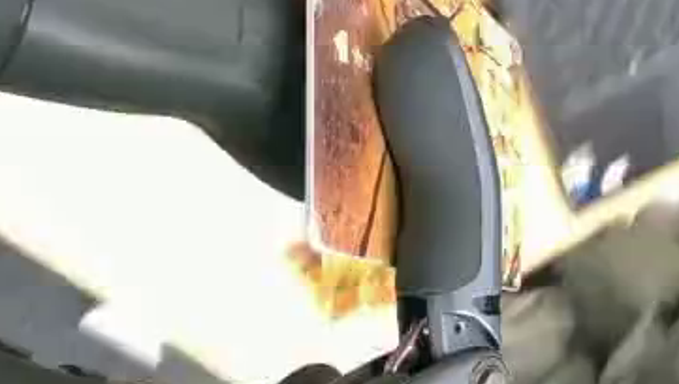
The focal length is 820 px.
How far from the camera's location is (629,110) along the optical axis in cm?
49.1

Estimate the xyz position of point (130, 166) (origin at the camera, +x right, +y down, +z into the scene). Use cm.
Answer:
(-10.6, -1.2, 43.5)

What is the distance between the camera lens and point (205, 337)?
0.545 metres

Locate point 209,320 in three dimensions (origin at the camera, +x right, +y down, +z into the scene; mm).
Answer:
(-82, 84, 535)

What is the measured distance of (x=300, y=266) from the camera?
52.5 cm

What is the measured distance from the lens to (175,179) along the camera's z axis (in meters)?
0.449

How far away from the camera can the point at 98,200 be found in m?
0.444

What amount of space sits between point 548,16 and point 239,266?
0.773ft

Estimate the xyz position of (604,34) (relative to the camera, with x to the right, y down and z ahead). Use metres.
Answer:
(0.148, -0.087, 0.444)

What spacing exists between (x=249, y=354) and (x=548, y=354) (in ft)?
1.304

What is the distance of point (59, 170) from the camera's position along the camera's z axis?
42.4cm

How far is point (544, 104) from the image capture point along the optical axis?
0.469 m

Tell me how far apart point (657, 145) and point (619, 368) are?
1.191 feet

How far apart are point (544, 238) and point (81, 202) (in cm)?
31.4

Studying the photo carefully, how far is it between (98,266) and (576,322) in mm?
572

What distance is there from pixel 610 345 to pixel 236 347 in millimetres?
467

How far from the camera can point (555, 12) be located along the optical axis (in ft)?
1.391

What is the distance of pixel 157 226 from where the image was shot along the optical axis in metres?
0.468
